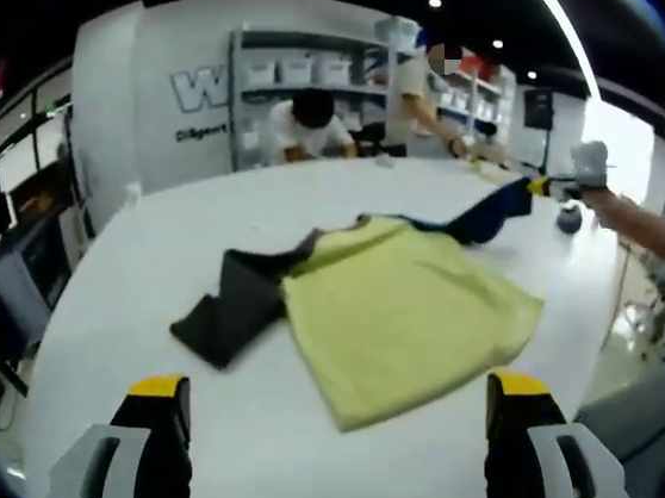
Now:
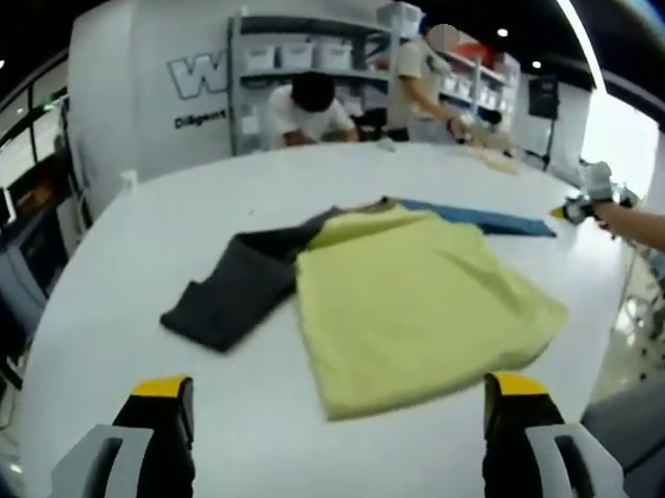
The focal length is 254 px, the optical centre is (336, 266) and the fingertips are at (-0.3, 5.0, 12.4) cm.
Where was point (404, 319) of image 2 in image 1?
[397, 329]
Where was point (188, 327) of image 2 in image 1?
[192, 339]
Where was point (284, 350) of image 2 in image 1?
[284, 364]
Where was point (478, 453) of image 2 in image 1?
[480, 454]
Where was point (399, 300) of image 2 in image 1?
[392, 312]
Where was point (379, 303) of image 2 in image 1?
[373, 315]
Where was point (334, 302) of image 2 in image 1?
[330, 317]
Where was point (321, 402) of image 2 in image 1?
[322, 412]
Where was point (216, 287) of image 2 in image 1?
[217, 301]
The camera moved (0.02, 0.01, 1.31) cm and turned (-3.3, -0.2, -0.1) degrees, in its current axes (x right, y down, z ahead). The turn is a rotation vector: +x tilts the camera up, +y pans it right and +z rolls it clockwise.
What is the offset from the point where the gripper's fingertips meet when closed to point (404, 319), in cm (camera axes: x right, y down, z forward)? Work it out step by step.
Match in image 1: (397, 329)
Lens distortion: small
With the camera's turn undone = (397, 329) rotated by (3.3, 0.2, 0.1) degrees = (397, 314)
Parallax in x = 397 - 404 = -7 px, too small to triangulate
Estimated depth ~ 26.6 cm
Right of the camera ~ 7.4 cm
Down from the camera ~ 5.8 cm
From the fingertips = (right, down, depth) - fingertips = (7.4, 5.8, 26.6) - (-0.3, 5.0, 12.4) = (7.7, 0.8, 14.2) cm
Between the fingers? no
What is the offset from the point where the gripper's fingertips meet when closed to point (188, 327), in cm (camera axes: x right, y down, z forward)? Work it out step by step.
Match in image 1: (192, 339)
Lens distortion: too large to triangulate
Estimated depth ~ 24.1 cm
Right of the camera ~ -16.5 cm
Down from the camera ~ 6.7 cm
From the fingertips = (right, down, depth) - fingertips = (-16.5, 6.7, 24.1) - (-0.3, 5.0, 12.4) = (-16.2, 1.7, 11.7) cm
Between the fingers? no
